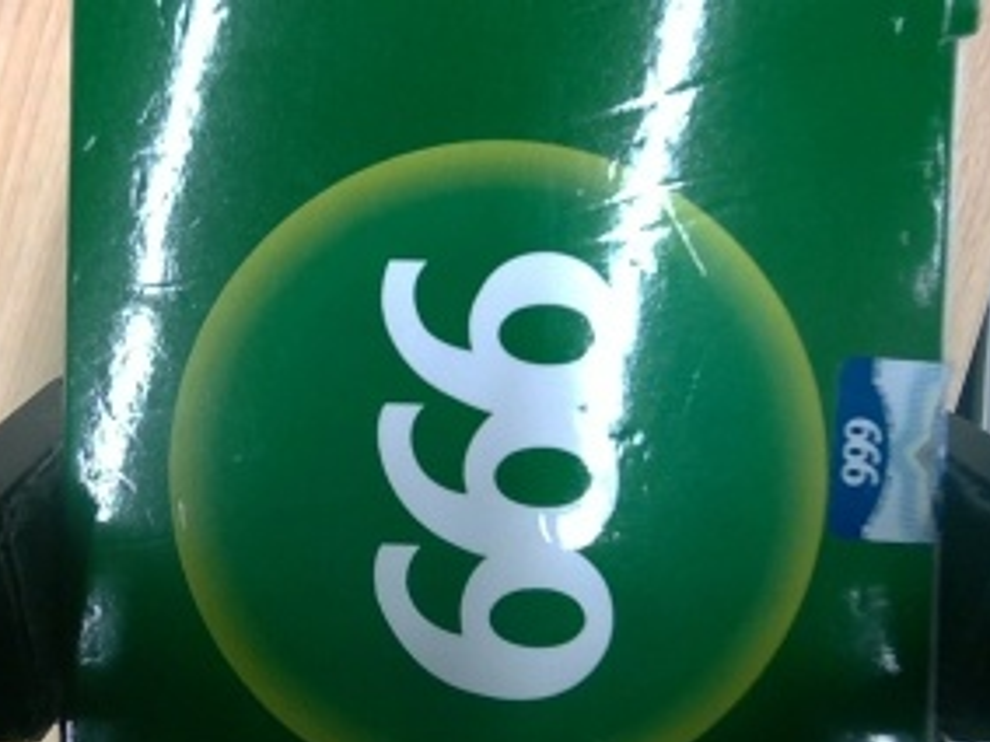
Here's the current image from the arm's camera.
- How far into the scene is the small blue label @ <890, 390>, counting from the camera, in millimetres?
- approximately 64 mm
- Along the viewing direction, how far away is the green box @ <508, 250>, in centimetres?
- approximately 6 cm
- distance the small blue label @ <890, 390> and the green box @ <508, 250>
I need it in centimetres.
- approximately 3 cm
